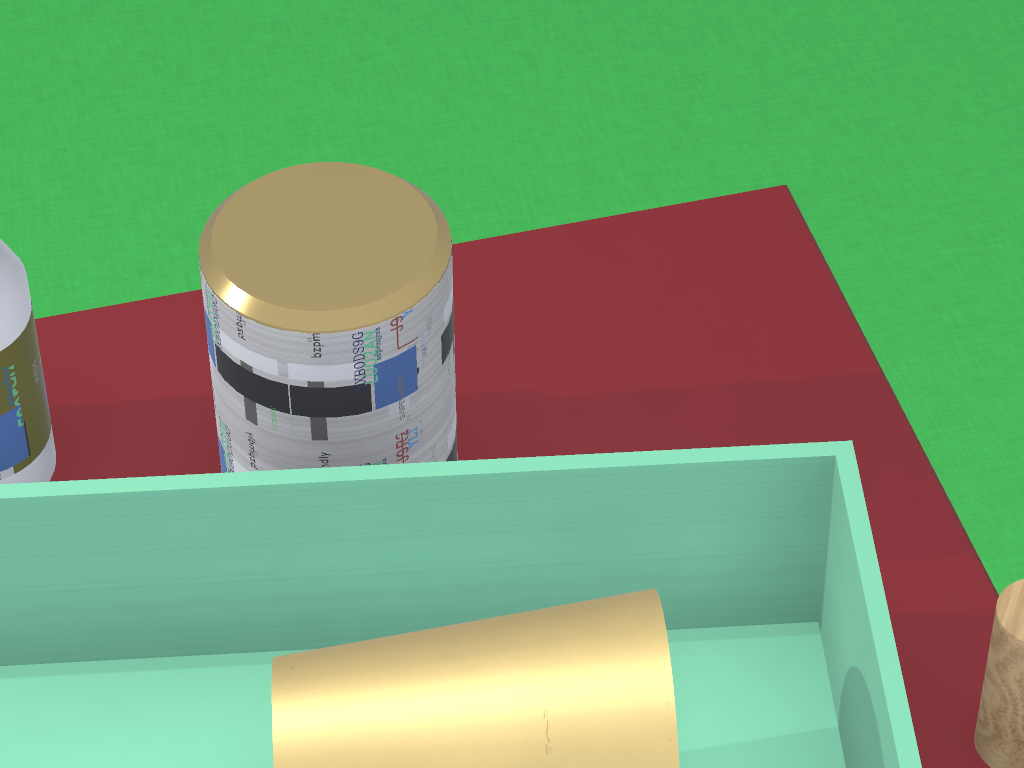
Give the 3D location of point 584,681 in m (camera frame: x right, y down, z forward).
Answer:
(0.019, 0.077, 0.753)

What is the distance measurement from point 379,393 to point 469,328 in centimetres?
13.7

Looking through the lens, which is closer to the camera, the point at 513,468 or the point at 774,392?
the point at 513,468

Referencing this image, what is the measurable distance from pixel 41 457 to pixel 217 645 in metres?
0.095

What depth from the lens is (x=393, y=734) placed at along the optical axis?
2.468ft

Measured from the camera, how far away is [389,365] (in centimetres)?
83.7

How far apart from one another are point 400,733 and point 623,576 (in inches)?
4.99

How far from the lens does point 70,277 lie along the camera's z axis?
2377 millimetres

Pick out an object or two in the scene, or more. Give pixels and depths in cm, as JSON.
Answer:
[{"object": "can", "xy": [330, 321], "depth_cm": 82.0}]

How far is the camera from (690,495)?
2.739 ft

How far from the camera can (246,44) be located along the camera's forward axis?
260.1 centimetres

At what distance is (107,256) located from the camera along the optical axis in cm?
239.6

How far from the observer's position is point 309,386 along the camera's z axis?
0.836 m

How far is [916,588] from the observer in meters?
0.891

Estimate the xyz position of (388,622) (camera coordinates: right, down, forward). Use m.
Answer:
(-0.037, 0.071, 0.864)

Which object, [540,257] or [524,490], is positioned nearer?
[524,490]

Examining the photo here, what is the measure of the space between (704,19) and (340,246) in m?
1.821
